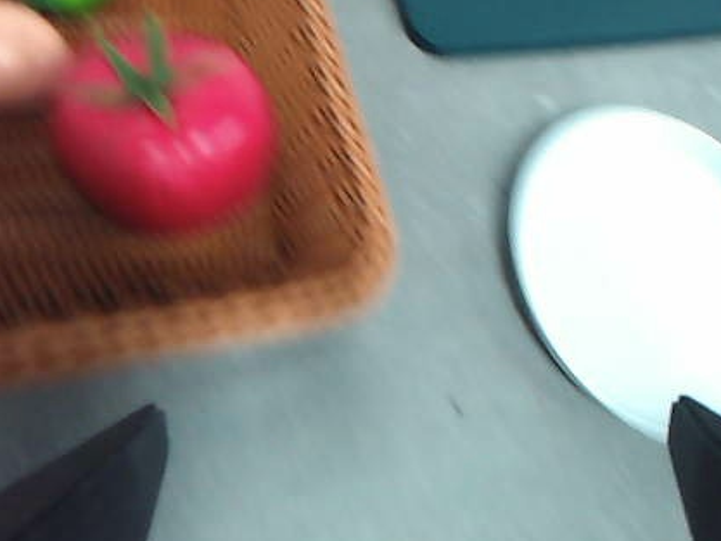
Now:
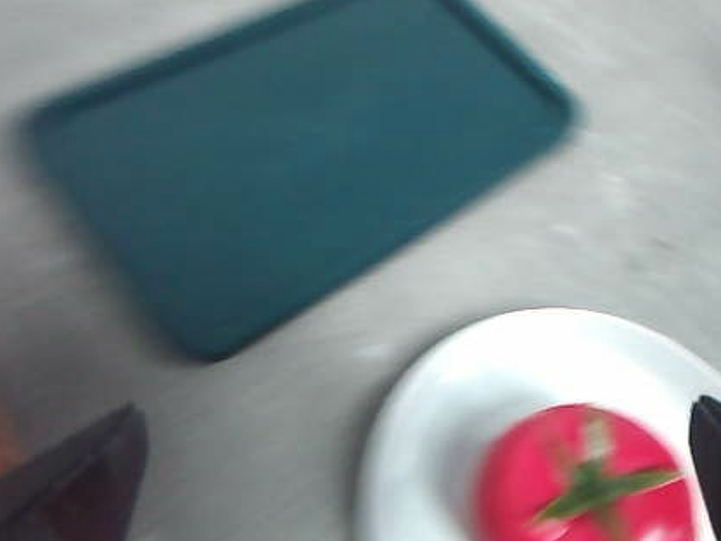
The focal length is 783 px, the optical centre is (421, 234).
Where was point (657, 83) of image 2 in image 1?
out of view
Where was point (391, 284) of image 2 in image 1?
[575, 65]
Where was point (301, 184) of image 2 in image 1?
out of view
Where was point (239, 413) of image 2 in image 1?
[445, 94]
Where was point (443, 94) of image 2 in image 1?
out of view
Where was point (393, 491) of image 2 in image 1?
[538, 186]
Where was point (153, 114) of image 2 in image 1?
out of view
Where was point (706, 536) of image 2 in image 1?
out of view
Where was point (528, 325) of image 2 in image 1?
[668, 131]
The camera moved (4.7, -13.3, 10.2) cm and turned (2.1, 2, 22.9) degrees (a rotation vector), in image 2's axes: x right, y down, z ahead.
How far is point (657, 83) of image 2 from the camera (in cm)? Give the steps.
Match in image 1: out of view, so can't triangulate
Depth ~ 48.5 cm
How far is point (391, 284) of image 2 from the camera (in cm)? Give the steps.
Match in image 1: (575, 65)
Lens distortion: small
Without the rotation = (575, 65) rotated by (-2.1, -2, -22.9) degrees = (475, 54)
Parallax in y = 54 - 284 = -230 px
Pixels from centre = 54 - 234 = -180 px
Depth = (focal length * move down - pixels from centre * move ahead) / parallax = (783 * (-13.3) - (-180) * 10.2) / (-230) = (-10413.9 - (-1836)) / (-230) = -8577.9 / (-230) = 37.3 cm
